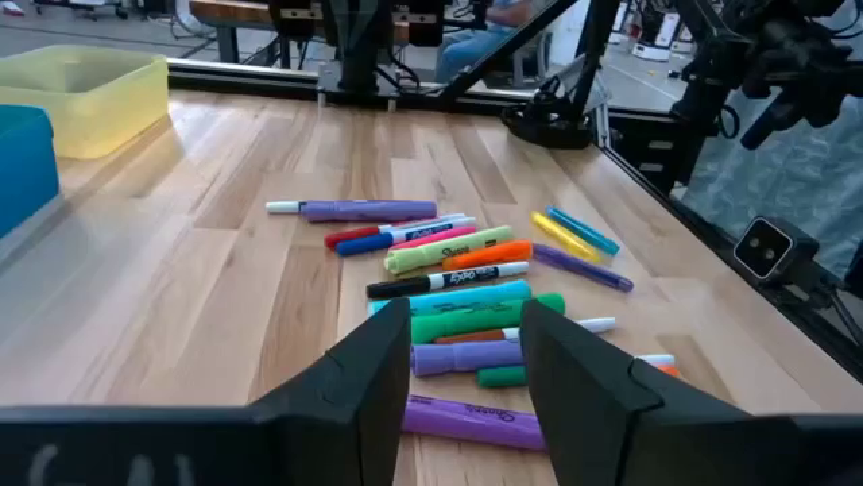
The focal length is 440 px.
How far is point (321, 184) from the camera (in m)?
0.462
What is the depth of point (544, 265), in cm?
38.4
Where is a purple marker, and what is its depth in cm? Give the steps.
Location: (436, 417)
Edge pixels: (473, 440), (478, 405)
Span in pixels = sqrt((478 - 473)**2 + (440 - 405)**2) = 35 px
Actual span ~ 1.8 cm
Depth = focal length * actual span / span in pixels = 440 * 1.8 / 35 = 22.6 cm
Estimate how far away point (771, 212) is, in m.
2.432
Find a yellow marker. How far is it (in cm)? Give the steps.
Location: (576, 245)
Edge pixels: (531, 215), (599, 261)
Span in pixels = sqrt((599 - 531)**2 + (261 - 215)**2) = 82 px
Actual span ~ 8.2 cm
Depth = focal length * actual span / span in pixels = 440 * 8.2 / 82 = 44.0 cm
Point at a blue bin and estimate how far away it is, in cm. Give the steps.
Location: (28, 164)
Edge pixels: (29, 107), (29, 216)
Span in pixels = 216 - 107 = 109 px
Actual span ~ 9.3 cm
Depth = focal length * actual span / span in pixels = 440 * 9.3 / 109 = 37.5 cm
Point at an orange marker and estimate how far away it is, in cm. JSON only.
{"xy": [517, 250], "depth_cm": 38.2}
